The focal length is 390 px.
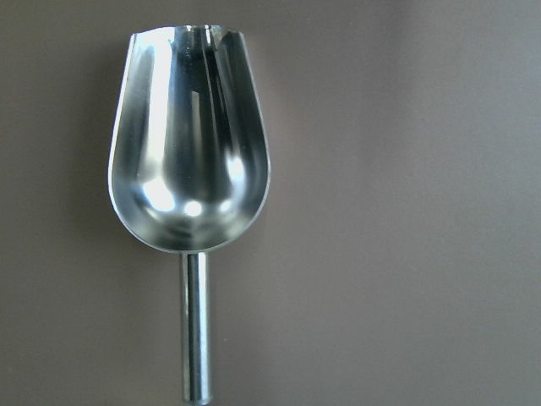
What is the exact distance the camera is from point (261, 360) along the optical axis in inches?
11.50

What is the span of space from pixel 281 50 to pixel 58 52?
0.15m

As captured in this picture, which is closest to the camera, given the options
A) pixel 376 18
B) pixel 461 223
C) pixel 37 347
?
pixel 376 18

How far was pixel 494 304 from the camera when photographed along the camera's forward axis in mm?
282

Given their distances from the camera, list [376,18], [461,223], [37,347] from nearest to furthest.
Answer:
[376,18]
[461,223]
[37,347]

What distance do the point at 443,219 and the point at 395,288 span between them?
0.06 meters

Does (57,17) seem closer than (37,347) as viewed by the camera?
Yes

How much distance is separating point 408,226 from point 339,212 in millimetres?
50

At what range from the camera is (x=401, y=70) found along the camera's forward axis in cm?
25.8

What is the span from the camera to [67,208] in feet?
0.91

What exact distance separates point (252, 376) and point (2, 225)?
213 mm

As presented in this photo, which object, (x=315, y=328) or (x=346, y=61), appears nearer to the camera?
(x=346, y=61)

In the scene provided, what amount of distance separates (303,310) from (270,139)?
125mm

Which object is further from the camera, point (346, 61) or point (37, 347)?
point (37, 347)

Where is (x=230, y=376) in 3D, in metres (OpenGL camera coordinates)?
(-0.031, -0.132, -0.295)

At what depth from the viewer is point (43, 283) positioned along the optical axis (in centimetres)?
28.6

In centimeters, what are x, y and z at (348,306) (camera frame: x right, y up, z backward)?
(5.6, -7.6, -28.4)

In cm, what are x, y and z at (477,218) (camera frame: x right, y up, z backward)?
(14.3, -1.2, -27.3)

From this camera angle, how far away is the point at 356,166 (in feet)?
0.88

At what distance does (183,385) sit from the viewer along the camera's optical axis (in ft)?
0.95

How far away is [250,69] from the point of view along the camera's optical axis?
24.6cm

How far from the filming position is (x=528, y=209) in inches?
10.66

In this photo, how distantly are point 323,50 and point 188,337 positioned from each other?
8.60 inches
